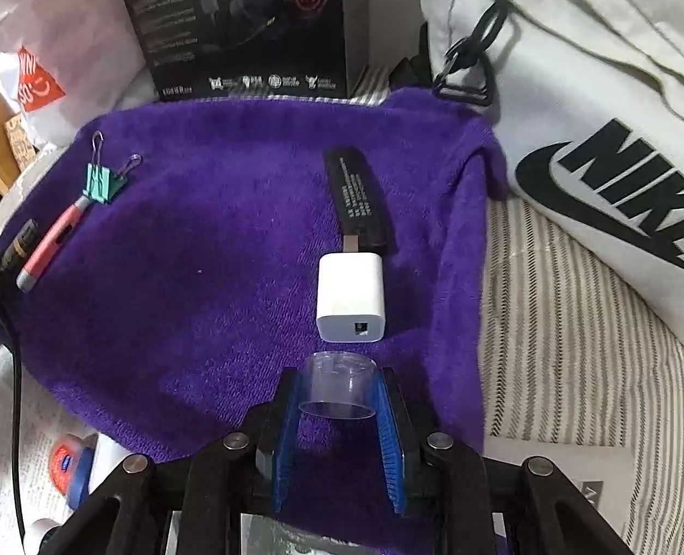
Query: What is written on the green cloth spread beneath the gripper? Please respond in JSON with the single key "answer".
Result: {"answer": "The cloth beneath the gripper is purple rather than green, and no writing is visible on it."}
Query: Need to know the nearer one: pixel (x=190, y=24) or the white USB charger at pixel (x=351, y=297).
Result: The white USB charger at pixel (x=351, y=297)
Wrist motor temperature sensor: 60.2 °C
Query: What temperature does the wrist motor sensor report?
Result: 60.2 °C
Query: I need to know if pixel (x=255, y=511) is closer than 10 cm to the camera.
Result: Yes
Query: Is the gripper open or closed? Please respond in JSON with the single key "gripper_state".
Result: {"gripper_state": "open"}
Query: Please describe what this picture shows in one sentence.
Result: A black gripper with blue pads is positioned over a purple cloth on which various small items rest, with a white bag and a striped fabric visible to the right.
